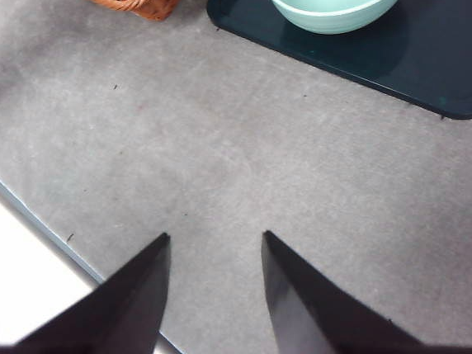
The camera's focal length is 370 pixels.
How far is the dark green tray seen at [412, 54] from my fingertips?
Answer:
0.258 m in a straight line.
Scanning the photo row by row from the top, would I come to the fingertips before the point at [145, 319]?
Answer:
Yes.
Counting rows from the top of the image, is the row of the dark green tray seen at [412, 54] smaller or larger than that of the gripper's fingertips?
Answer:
The row number is smaller for the dark green tray seen at [412, 54].
